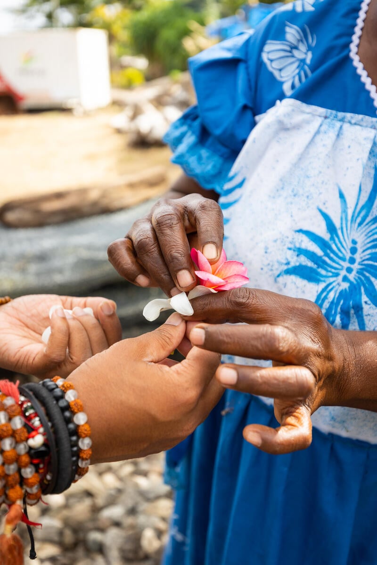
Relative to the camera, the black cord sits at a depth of 47 cm.
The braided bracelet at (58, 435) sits 45 cm from the camera.
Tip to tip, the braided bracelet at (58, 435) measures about 7 cm.
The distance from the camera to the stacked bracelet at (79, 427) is 46 cm.
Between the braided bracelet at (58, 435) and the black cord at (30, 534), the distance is 7 cm.
